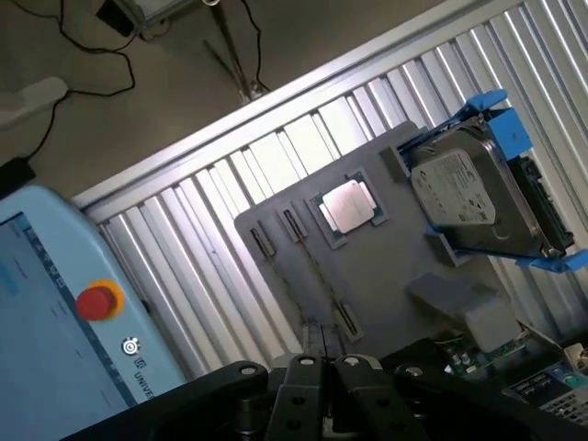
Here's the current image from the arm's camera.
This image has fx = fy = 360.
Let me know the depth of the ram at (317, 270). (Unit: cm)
36.1 cm.
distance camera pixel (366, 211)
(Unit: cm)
34.8 cm.
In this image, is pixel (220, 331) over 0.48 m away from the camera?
No.
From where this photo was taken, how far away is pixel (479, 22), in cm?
36.8 cm.
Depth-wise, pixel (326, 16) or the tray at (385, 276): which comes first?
The tray at (385, 276).
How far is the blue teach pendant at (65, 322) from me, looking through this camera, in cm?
33.2 cm.
